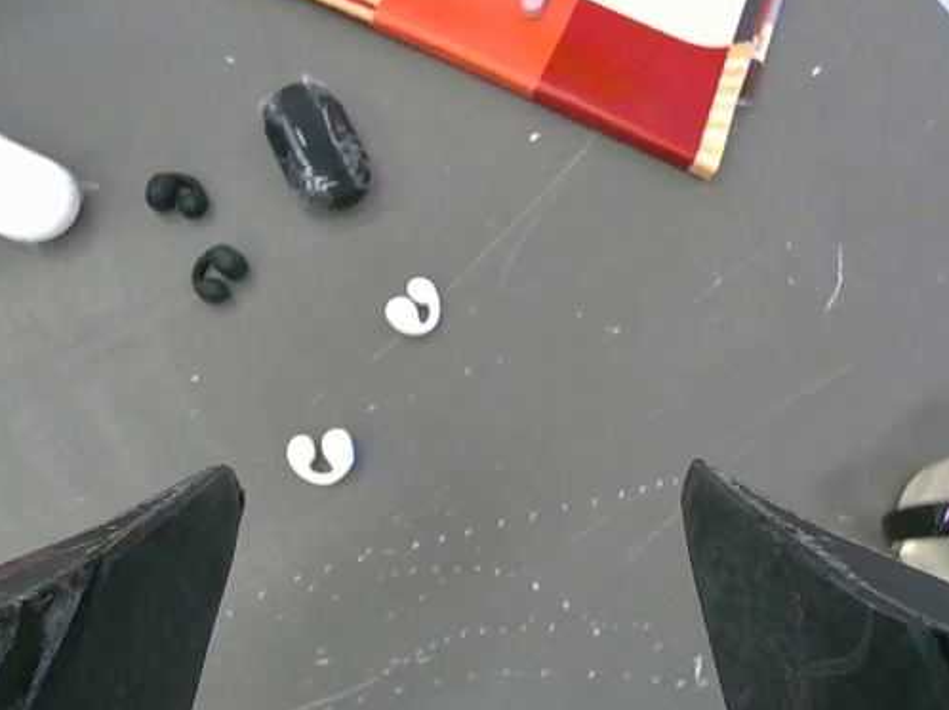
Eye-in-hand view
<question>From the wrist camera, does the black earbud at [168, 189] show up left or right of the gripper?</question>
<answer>left</answer>
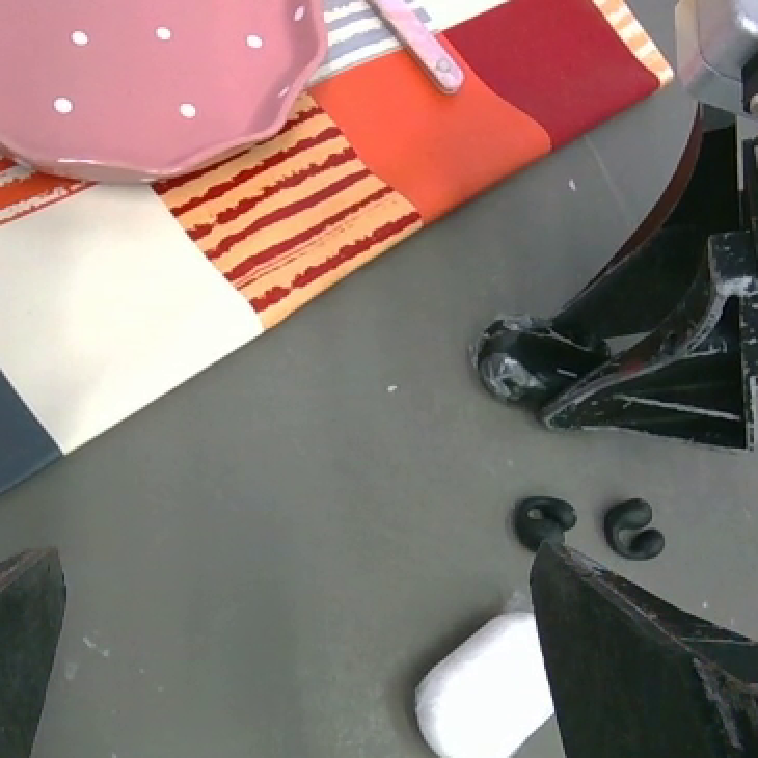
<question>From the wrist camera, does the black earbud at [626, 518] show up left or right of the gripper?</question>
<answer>right</answer>
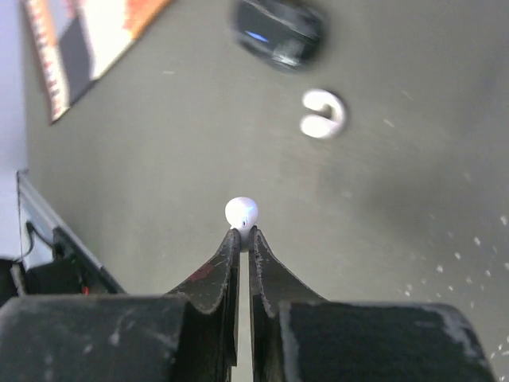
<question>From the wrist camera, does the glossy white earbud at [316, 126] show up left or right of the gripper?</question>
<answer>right</answer>
